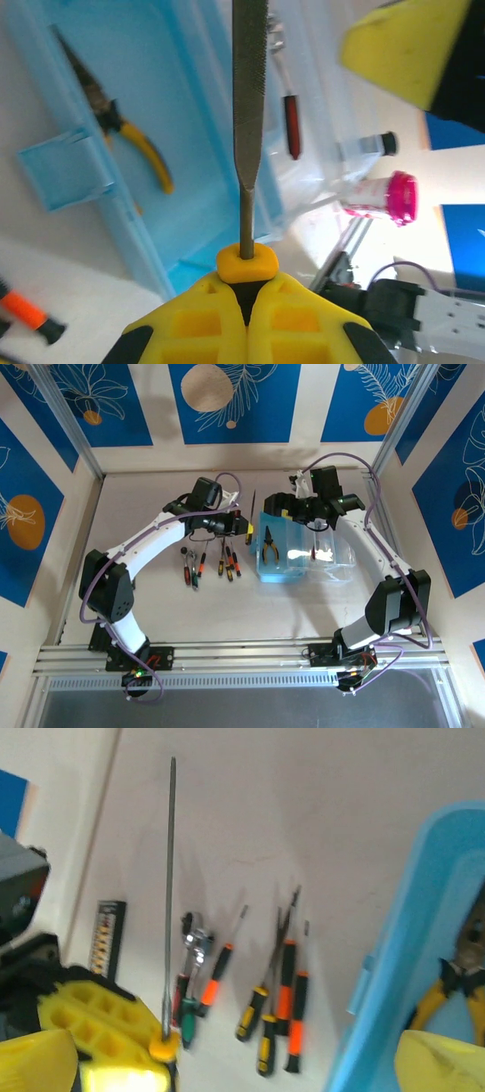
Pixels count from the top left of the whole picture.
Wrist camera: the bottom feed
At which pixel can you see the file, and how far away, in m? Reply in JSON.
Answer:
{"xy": [171, 869], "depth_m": 0.515}

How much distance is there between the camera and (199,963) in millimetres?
437

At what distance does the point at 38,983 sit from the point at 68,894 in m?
0.646

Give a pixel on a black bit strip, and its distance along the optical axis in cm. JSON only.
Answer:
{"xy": [108, 939], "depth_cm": 57.6}

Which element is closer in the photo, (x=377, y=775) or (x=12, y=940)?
(x=12, y=940)

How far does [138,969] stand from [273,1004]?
10.28 inches

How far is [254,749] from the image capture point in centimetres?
44.8

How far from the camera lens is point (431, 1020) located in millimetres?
265

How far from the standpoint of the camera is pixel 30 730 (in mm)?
638

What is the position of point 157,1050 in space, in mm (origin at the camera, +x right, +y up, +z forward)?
(-38, -63, 152)

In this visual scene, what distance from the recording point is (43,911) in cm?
71.1

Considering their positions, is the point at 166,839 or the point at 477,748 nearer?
the point at 477,748

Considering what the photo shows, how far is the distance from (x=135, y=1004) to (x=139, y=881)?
0.426 metres

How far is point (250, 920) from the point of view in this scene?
403 millimetres

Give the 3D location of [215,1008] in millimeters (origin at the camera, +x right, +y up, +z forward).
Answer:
(-32, -119, 415)

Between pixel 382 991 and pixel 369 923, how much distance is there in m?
0.081

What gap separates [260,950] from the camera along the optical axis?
38.7 centimetres

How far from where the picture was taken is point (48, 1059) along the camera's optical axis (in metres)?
0.079

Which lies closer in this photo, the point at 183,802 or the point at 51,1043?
the point at 51,1043
